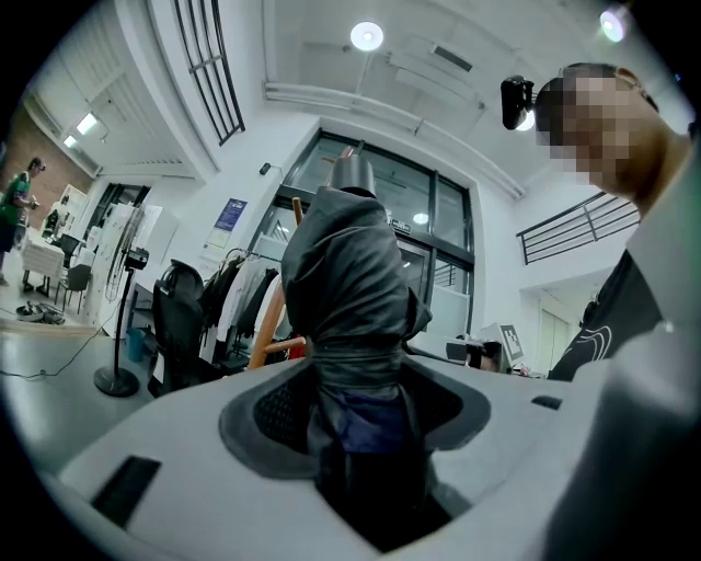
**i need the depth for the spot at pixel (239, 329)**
1.22 metres

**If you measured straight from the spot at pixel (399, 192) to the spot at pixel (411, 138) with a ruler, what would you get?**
1.23 metres

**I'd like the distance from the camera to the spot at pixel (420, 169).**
2.92 metres

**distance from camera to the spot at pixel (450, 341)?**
0.18 metres

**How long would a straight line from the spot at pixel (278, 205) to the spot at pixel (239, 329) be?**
1.85 metres

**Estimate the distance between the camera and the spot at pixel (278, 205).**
2.24 metres

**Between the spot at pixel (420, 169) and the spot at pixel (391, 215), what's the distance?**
1.49 metres

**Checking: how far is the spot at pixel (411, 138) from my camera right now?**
2.56 metres

